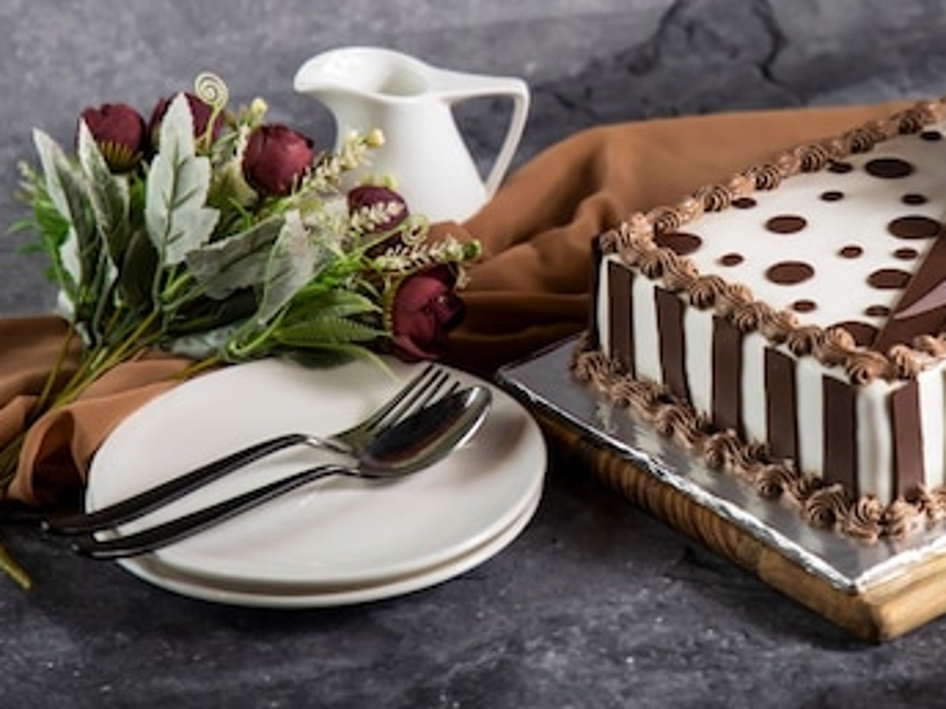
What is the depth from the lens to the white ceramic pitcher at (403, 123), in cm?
160.0
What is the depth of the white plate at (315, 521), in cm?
139.6
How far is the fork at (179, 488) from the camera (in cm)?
139.5
